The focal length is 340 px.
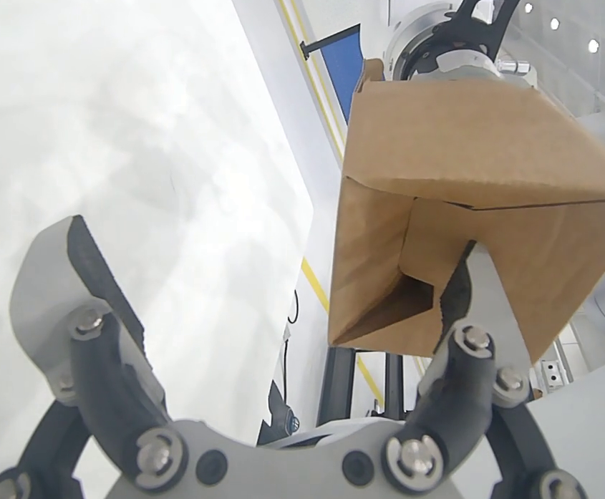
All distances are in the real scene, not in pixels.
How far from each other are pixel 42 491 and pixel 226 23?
1.906 ft

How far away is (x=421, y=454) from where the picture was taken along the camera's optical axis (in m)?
0.059

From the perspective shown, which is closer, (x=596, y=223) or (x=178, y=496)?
(x=178, y=496)

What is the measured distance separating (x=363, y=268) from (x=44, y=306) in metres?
0.099

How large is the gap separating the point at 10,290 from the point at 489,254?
10.01 inches

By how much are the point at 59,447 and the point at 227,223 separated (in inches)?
14.70

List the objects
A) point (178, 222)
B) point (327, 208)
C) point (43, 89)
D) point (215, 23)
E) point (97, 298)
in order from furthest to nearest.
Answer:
point (327, 208), point (215, 23), point (178, 222), point (43, 89), point (97, 298)

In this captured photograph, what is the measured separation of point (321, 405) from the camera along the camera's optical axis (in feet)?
6.747

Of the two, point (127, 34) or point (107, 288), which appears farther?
point (127, 34)

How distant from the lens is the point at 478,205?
0.332ft

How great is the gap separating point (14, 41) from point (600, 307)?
0.732m

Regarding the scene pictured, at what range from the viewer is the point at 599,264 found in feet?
0.330

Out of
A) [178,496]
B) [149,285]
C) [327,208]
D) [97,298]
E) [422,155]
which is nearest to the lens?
[178,496]

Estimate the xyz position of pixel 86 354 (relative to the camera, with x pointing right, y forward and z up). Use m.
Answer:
(-0.043, 0.067, -0.021)

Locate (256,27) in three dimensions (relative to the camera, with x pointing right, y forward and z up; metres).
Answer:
(-0.293, 2.086, 1.429)

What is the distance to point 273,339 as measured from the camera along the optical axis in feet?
1.692

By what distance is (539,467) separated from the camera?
7.0cm

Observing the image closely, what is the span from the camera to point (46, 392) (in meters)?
0.211

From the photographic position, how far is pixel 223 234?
426mm

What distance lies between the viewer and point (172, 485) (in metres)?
0.054

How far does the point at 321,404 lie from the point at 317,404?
0.083ft

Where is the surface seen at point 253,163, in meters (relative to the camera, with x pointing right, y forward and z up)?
(-0.077, 0.523, 0.133)

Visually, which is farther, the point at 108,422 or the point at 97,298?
the point at 97,298
